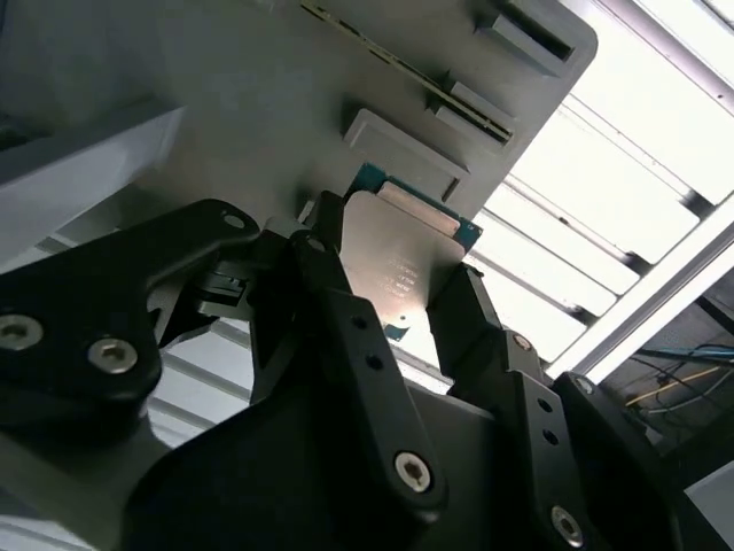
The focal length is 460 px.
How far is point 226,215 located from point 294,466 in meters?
0.063

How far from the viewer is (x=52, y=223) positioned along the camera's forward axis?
0.426 ft

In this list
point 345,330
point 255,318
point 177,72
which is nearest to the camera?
point 345,330

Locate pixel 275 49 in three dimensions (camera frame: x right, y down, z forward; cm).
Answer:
(-3.7, -9.3, 18.7)

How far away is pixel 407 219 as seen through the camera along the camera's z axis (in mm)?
140

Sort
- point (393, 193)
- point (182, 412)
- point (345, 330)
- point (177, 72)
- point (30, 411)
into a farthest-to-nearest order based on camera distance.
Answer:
point (182, 412)
point (177, 72)
point (393, 193)
point (345, 330)
point (30, 411)

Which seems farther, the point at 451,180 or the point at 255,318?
the point at 451,180

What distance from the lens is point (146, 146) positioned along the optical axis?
7.22 inches

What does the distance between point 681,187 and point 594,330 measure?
0.287 ft

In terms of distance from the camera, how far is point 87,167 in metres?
0.141

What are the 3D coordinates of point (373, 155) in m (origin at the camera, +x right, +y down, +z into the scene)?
(0.003, -0.051, 0.195)

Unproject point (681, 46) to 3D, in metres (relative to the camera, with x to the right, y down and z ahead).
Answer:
(0.134, -0.096, 0.191)

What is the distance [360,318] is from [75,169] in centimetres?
10.4

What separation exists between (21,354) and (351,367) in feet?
0.147

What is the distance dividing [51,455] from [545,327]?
0.250 m

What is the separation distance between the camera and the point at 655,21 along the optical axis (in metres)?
0.186

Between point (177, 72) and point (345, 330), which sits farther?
point (177, 72)

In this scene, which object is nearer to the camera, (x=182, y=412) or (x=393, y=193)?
(x=393, y=193)

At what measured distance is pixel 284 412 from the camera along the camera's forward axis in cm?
7.2

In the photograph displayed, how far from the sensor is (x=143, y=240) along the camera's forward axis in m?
0.086

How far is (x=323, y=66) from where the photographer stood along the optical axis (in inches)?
7.47

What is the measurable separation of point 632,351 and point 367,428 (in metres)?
0.256

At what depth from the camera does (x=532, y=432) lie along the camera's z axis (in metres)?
0.082
